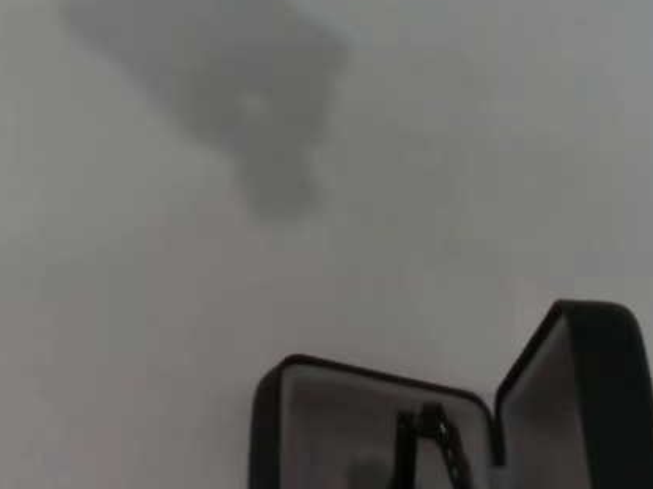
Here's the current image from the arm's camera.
i need the depth for the point at <40, 117> Answer: 25 centimetres.
camera to the point at <413, 30> distance pls Answer: 34 centimetres.
How far away from the viewer does the point at <335, 308> sit? Answer: 27 centimetres.
Measure the straight-line distance from the point at <10, 102> to the point at <66, 467>. Answer: 10 centimetres.
Find out if the point at <10, 102> is farther than 40 centimetres from the camera
True or false? Answer: False.
